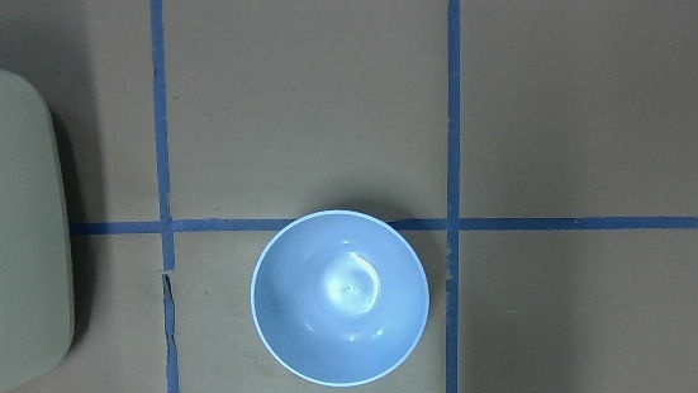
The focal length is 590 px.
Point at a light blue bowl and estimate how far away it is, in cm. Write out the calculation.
Pixel: (338, 288)
Edges: (276, 235), (402, 360)
Size in pixels = sqrt((402 - 276)^2 + (360 - 235)^2) = 177 px
Real size: about 13.8 cm
Distance = focal length * real size / size in pixels = 590 * 13.8 / 177 = 46.0 cm
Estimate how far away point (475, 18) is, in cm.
47.4
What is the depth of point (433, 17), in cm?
47.5
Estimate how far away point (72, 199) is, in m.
0.50
